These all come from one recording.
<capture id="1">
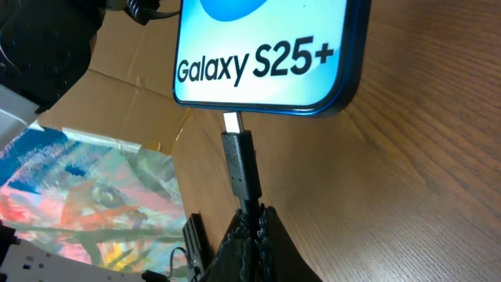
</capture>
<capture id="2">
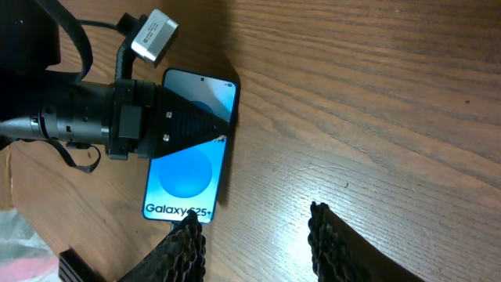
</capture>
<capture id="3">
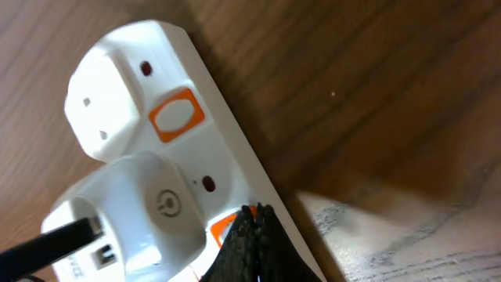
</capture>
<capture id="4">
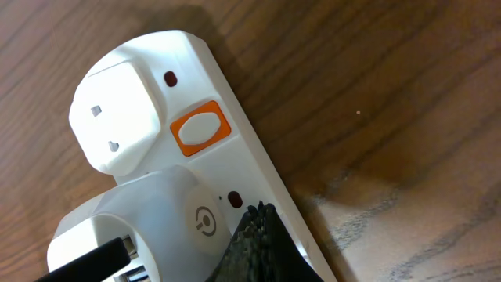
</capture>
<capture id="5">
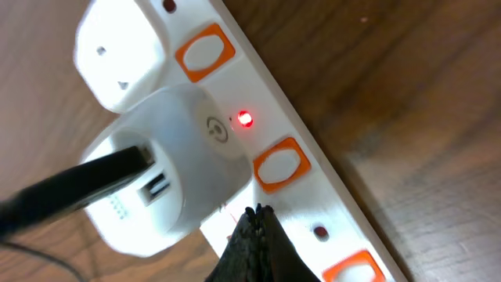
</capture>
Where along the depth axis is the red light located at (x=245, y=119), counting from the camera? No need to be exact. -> 10 cm
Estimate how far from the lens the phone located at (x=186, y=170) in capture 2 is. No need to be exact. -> 27 cm
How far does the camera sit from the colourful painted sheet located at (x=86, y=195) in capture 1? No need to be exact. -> 92 cm
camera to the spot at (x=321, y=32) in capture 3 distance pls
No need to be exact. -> 10 cm
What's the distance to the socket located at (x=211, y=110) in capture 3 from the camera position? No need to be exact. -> 11 cm
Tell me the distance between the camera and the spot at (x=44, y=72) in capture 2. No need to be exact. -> 20 cm
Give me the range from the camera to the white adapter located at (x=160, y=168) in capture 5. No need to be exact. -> 8 cm
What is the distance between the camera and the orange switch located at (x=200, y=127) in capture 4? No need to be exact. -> 10 cm
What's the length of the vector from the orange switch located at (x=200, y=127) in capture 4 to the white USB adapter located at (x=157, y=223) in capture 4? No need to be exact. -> 4 cm
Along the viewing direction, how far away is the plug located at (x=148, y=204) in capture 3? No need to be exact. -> 8 cm
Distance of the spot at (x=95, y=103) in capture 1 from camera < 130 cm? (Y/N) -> Y
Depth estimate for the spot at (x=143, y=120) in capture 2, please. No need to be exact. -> 21 cm
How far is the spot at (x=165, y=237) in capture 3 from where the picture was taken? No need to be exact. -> 8 cm
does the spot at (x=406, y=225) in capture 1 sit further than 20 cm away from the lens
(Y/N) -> Y
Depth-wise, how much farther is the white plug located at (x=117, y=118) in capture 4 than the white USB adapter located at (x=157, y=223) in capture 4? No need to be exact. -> 4 cm
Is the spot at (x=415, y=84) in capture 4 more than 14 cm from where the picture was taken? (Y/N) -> N
